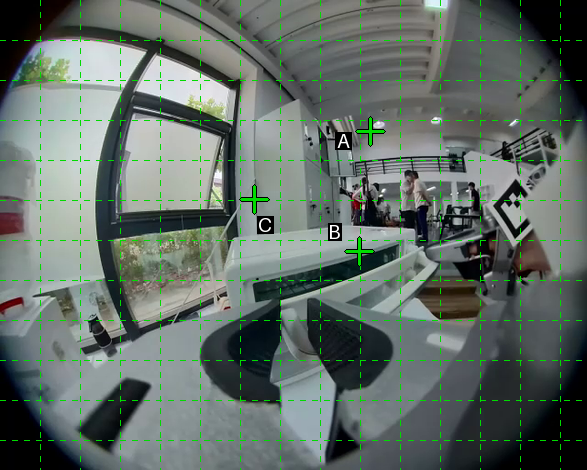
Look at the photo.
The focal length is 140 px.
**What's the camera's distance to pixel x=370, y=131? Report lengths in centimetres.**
~523.7 centimetres.

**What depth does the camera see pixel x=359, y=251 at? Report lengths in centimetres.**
~20.7 centimetres.

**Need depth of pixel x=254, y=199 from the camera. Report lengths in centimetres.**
~101.1 centimetres.

